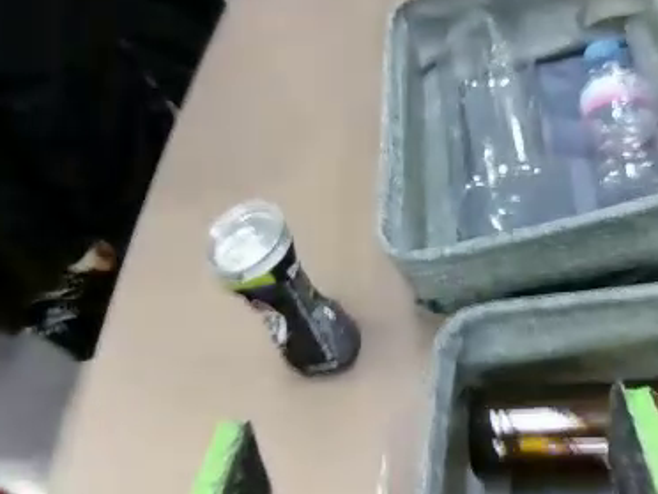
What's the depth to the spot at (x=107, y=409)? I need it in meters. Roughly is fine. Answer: 0.53 meters
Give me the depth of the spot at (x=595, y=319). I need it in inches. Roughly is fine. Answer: 13 inches
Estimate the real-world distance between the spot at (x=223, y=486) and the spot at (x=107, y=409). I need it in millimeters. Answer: 455 millimeters
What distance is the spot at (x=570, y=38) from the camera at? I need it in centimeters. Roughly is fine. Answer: 52 centimeters
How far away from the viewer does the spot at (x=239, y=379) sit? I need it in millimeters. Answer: 484 millimeters
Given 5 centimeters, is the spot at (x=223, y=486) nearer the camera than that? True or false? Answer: false
